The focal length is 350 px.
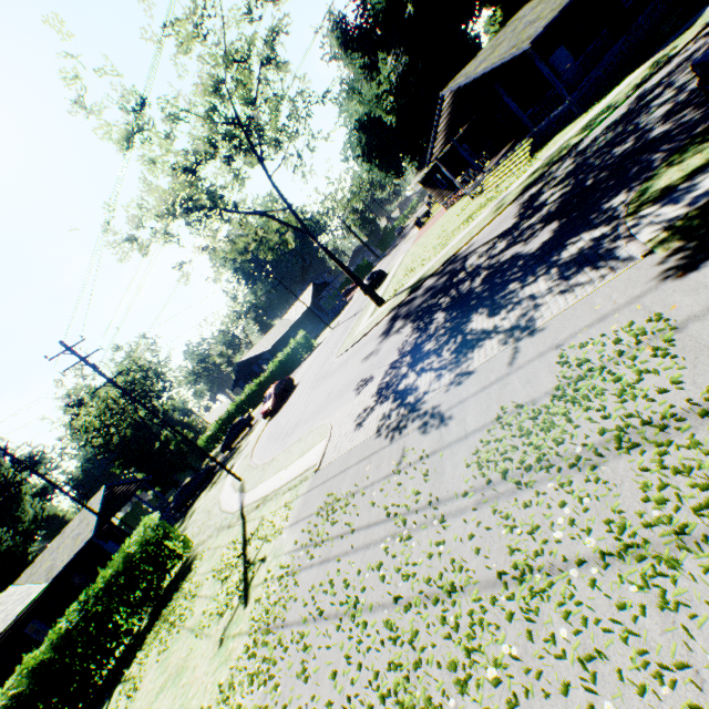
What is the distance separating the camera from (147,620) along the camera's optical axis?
15.0 metres

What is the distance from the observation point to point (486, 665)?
3.53 metres

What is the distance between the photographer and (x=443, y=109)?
23.7 metres

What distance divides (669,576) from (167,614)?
16.1 m

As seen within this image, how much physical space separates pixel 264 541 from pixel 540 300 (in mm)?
10210

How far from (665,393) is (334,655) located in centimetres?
568

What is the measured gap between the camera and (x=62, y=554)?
88.0 feet

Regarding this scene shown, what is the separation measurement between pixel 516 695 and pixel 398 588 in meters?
2.20

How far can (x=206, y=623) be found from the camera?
9.85 m

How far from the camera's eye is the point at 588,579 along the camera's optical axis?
10.8 feet

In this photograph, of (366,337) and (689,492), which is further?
(366,337)

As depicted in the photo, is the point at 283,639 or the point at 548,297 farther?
the point at 548,297

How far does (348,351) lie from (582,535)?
20249 mm

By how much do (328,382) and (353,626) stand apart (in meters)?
16.2

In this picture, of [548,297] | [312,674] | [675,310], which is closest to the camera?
[675,310]

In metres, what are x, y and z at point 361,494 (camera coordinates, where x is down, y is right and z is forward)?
(3.15, 0.16, 7.96)

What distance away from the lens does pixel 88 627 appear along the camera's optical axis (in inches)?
535

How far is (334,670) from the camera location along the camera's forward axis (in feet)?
16.2

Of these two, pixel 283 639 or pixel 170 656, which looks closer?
pixel 283 639

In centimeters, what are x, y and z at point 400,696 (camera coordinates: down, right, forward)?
(385, 52, 400)

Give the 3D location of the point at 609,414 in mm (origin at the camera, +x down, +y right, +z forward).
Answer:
(755, 3194, 4434)

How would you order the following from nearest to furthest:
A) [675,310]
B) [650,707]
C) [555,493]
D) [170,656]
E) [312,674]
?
[650,707] < [555,493] < [675,310] < [312,674] < [170,656]

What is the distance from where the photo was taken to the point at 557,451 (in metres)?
4.63
